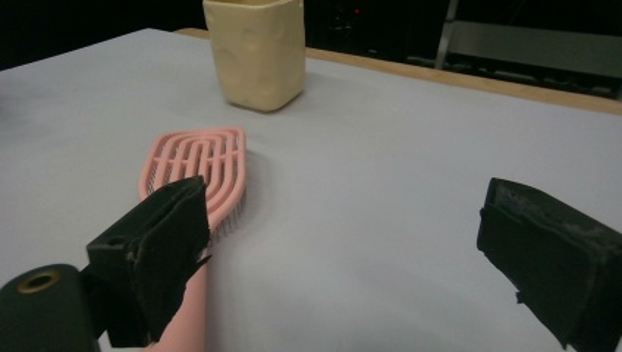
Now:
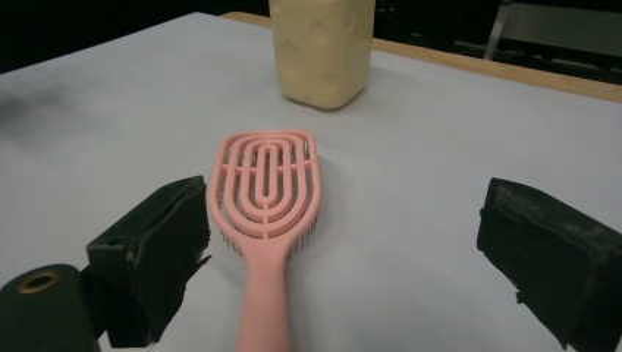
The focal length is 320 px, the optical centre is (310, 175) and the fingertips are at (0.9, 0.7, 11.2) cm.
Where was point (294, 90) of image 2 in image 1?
[234, 94]
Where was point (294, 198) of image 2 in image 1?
[220, 184]
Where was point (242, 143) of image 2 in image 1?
[177, 139]
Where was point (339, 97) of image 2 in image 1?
[276, 99]
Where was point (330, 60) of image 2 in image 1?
[263, 64]
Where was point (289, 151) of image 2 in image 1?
[220, 145]
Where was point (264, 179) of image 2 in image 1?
[194, 169]
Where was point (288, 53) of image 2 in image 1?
[225, 59]
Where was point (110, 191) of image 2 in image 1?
[48, 193]
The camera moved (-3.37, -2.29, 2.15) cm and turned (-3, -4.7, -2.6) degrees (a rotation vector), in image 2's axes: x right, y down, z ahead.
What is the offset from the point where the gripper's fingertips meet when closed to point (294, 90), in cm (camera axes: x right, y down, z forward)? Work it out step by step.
Match in image 1: (234, 94)
Lens distortion: small
With the camera's turn undone = (234, 94) rotated by (3, 4.7, 2.6) degrees = (264, 75)
Parallax in x = 264 - 294 = -30 px
Pixels from centre = 264 - 310 = -46 px
Depth = (focal length * move right - pixels from centre * move ahead) / parallax = (320 * (-3.37) - (-46) * 2.15) / (-30) = (-1078.4 - (-98.9)) / (-30) = -979.5 / (-30) = 32.6 cm
Right of the camera = (x - centre x) * depth / focal length = (294 - 310) * 32.6 / 320 = -1.6 cm
Down from the camera = (y - centre y) * depth / focal length = (90 - 175) * 32.6 / 320 = -8.7 cm
Offset = (right, down, depth) - fingertips = (-1.6, -8.7, 32.6) - (0.9, 0.7, 11.2) = (-2.5, -9.4, 21.4) cm
Is that point where the fingertips would close? no
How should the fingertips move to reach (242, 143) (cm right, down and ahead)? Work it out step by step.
Match in image 1: (177, 139)
Lens distortion: small
With the camera's turn undone = (177, 139) rotated by (3, 4.7, 2.6) degrees = (208, 118)
Parallax in x = 208 - 242 = -34 px
Pixels from centre = 208 - 310 = -102 px
Depth = (focal length * move right - pixels from centre * move ahead) / parallax = (320 * (-3.37) - (-102) * 2.15) / (-34) = (-1078.4 - (-219.3)) / (-34) = -859.1 / (-34) = 25.3 cm
Right of the camera = (x - centre x) * depth / focal length = (242 - 310) * 25.3 / 320 = -5.4 cm
Down from the camera = (y - centre y) * depth / focal length = (143 - 175) * 25.3 / 320 = -2.5 cm
Offset = (right, down, depth) - fingertips = (-5.4, -2.5, 25.3) - (0.9, 0.7, 11.2) = (-6.3, -3.2, 14.1) cm
Is that point where the fingertips would close? no
